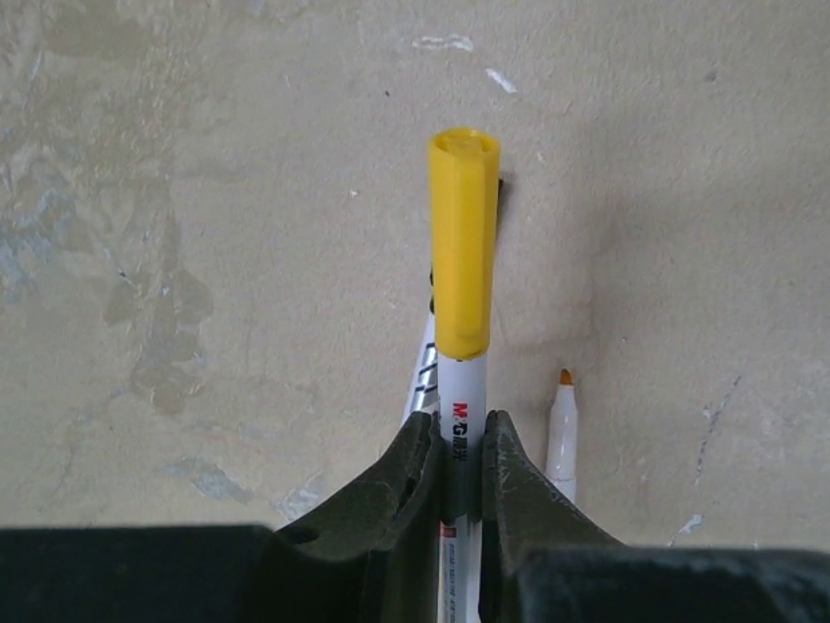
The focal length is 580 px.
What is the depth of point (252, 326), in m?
0.20
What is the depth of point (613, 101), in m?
0.15
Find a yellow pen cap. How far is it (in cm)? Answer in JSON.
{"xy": [462, 148], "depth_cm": 9.6}
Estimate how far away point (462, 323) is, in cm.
10.8
